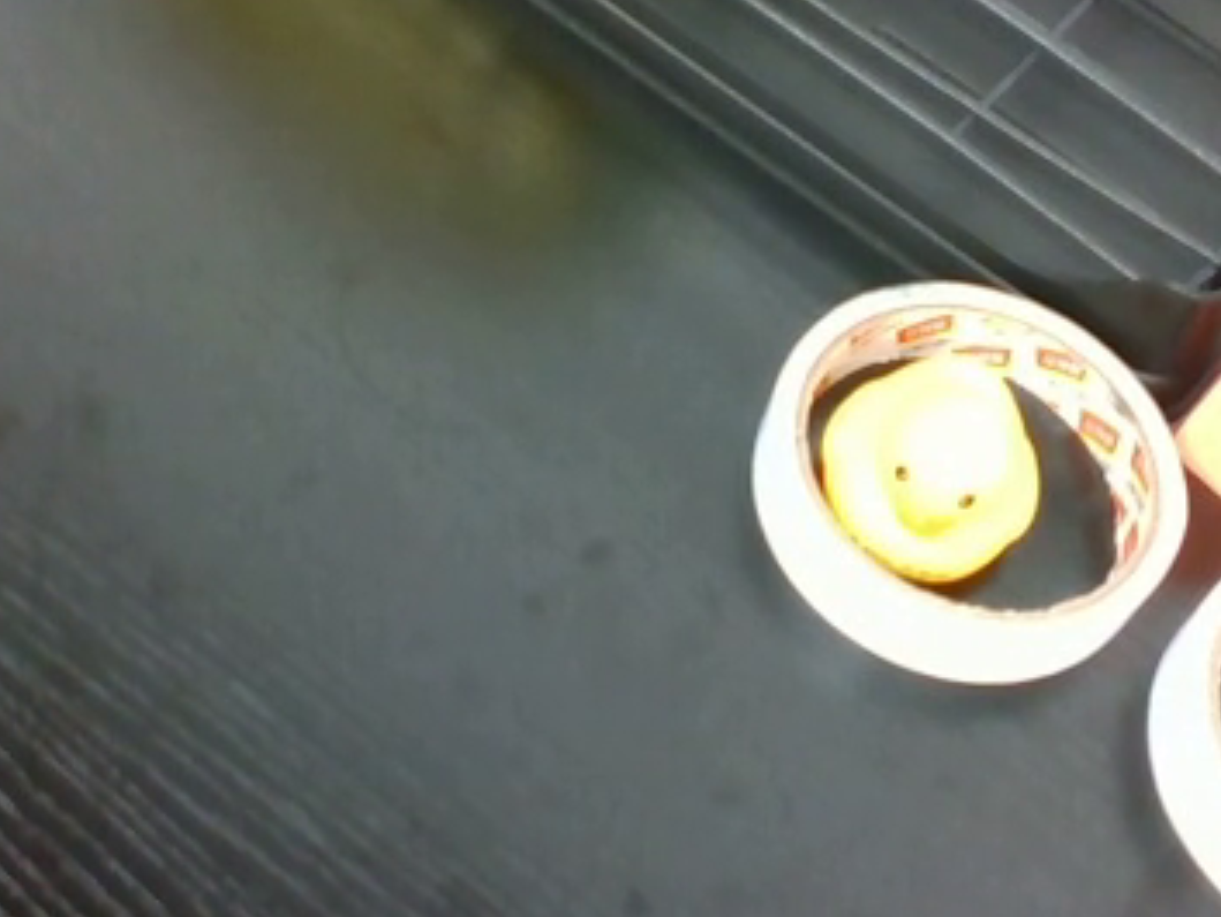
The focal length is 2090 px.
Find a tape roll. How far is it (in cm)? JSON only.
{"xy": [939, 638], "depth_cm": 43.7}
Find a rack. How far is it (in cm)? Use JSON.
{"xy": [1070, 15], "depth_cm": 53.7}
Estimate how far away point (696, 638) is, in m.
0.438
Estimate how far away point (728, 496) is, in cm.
45.8
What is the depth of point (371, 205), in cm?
48.1
